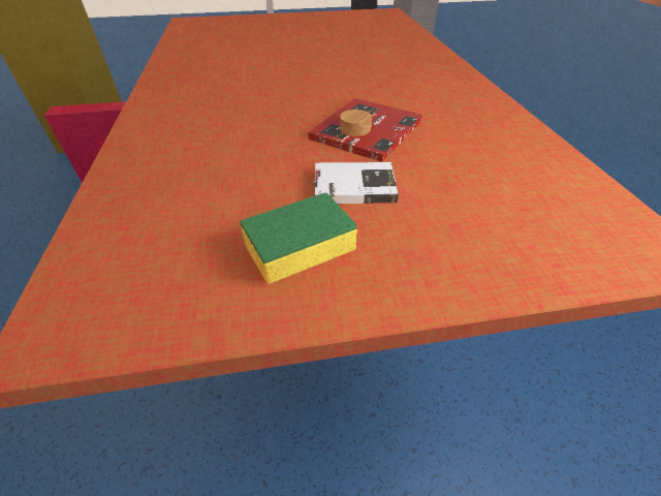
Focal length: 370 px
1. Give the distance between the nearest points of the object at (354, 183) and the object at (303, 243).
25 millimeters.
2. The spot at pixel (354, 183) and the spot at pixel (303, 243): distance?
156 millimeters.
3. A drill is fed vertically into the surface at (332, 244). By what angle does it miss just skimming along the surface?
1°.
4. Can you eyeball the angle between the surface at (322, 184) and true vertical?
90°.
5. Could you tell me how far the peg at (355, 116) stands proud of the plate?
21 millimeters.
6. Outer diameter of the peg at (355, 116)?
51 millimeters.
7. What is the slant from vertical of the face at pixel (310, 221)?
90°.
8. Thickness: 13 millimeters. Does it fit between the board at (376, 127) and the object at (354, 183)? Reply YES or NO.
YES.
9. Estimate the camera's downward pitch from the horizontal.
44°.
